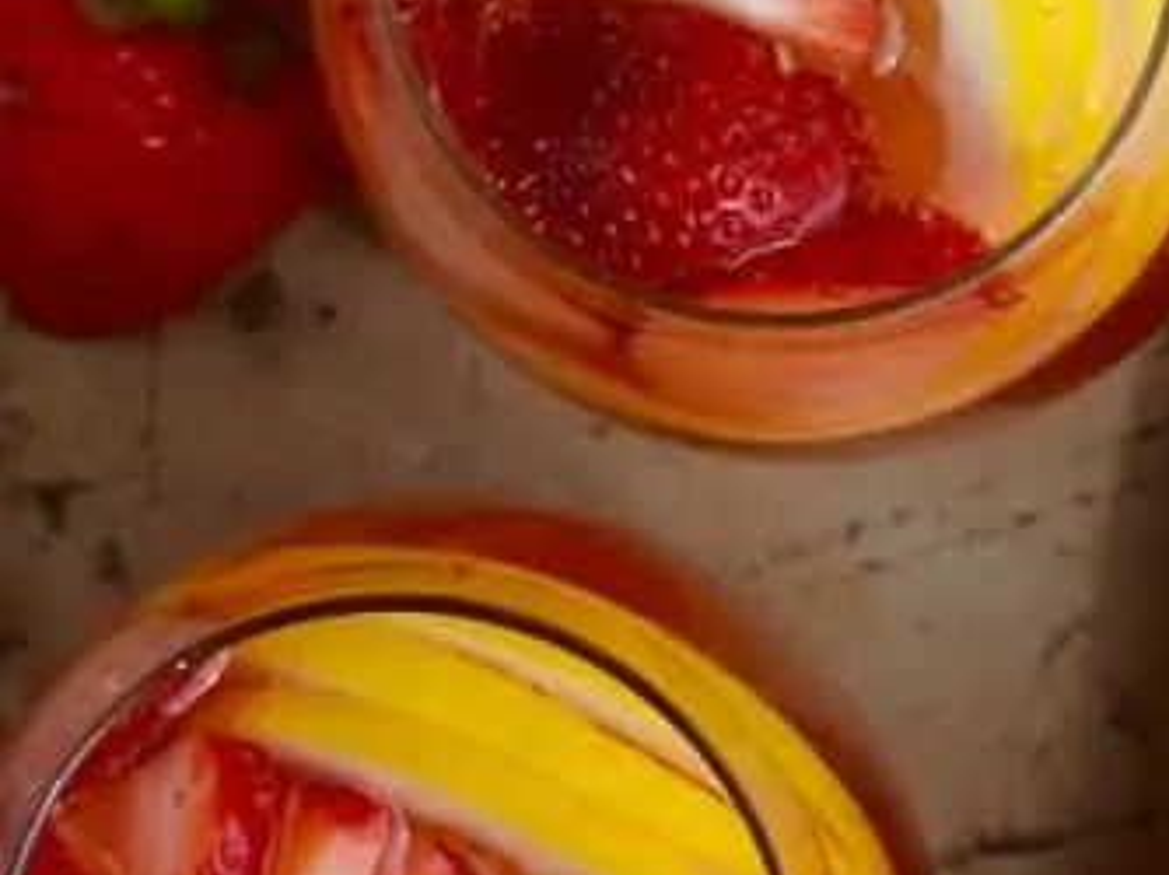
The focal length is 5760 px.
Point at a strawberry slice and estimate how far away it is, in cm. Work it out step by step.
Location: (645, 134)
Endpoints: (418, 57), (855, 201)
Size in the image = sqrt((855 - 418)**2 + (201 - 57)**2) = 460 px
Physical size ~ 3.8 cm
Distance from the camera = focal length * physical size / size in the image = 5760 * 3.8 / 460 = 47.6 cm
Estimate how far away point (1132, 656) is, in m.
0.555
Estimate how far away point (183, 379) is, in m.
0.556
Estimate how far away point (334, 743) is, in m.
0.471
